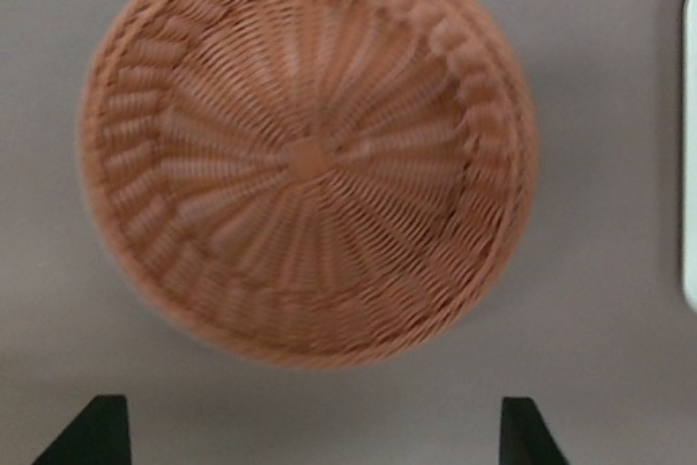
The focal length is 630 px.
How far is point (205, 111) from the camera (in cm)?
43.4
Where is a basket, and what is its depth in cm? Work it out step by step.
Location: (309, 122)
Endpoints: (80, 147), (536, 147)
Size in pixels = 536 - 80 = 456 px
Real size ≈ 28.8 cm
Distance = focal length * real size / size in pixels = 630 * 28.8 / 456 = 39.8 cm
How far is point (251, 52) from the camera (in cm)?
42.0
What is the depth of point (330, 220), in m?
0.459
